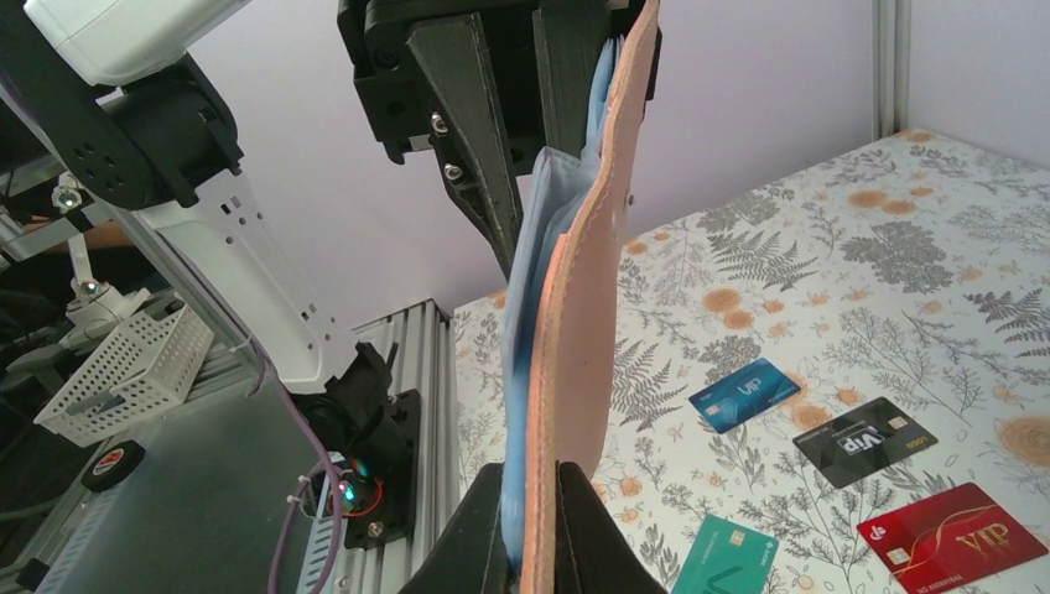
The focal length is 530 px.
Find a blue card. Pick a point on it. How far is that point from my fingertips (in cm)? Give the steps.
Where the fingertips would meet: at (537, 490), depth: about 9.5 cm
Blue card: at (755, 386), depth: about 49.1 cm
Ahead = object depth - fingertip depth = 49.1 - 9.5 = 39.6 cm
Right of the fingertips: about 21.0 cm
Down from the fingertips: about 4.5 cm
Total distance = sqrt(ahead^2 + right^2 + down^2) = sqrt(39.6^2 + 21.0^2 + 4.5^2) = 45.0 cm
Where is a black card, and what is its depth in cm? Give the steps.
Position in the image: (866, 439)
Edges: (815, 464), (911, 418)
Size in pixels = sqrt((911 - 815)^2 + (464 - 418)^2) = 106 px
Actual size: about 8.4 cm
Distance from the camera = focal length * actual size / size in pixels = 530 * 8.4 / 106 = 42.0 cm
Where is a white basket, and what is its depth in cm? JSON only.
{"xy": [144, 384], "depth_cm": 83.1}
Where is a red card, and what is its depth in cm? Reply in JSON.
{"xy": [950, 538], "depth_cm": 34.0}
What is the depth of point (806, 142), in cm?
77.5
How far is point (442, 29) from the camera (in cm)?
14.4
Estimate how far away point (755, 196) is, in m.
0.742
